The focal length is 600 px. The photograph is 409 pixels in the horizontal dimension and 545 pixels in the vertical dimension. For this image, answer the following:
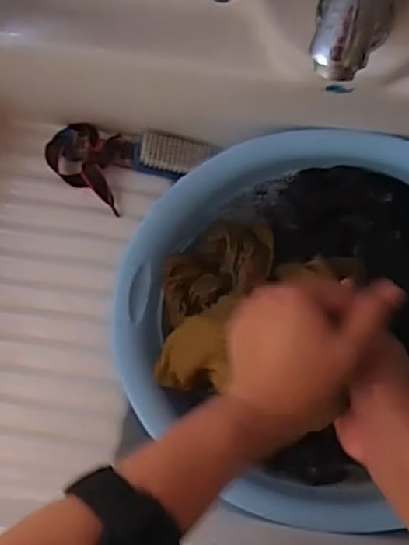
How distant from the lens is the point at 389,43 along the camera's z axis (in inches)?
17.70

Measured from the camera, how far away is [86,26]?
53.4cm

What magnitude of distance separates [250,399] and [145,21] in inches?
13.19

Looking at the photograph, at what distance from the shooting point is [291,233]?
0.568m

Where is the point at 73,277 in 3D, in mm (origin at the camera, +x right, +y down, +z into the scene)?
(-143, 7, 666)

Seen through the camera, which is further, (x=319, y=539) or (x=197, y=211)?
(x=197, y=211)

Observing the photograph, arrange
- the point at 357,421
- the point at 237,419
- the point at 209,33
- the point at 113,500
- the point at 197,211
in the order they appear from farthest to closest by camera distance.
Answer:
the point at 197,211
the point at 209,33
the point at 357,421
the point at 237,419
the point at 113,500

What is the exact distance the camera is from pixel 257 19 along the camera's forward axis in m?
0.482

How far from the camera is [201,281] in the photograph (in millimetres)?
572

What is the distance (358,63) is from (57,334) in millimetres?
445

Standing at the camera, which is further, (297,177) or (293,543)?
(297,177)

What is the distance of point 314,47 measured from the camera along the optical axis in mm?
317

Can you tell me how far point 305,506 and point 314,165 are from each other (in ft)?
1.034

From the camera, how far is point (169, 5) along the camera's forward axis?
49.3cm

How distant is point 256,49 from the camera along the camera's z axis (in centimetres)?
50.6

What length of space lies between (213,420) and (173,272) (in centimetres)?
24.2

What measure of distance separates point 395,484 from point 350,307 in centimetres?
11.6

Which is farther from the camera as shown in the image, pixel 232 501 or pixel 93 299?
pixel 93 299

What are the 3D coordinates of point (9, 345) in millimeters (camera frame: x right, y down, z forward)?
(-198, 75, 619)

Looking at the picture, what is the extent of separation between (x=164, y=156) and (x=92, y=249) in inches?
5.45

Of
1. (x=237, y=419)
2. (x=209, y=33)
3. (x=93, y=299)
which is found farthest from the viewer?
(x=93, y=299)

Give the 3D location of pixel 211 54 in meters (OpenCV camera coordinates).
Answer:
(0.007, -0.187, 0.529)

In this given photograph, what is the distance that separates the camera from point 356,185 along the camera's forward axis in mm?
560
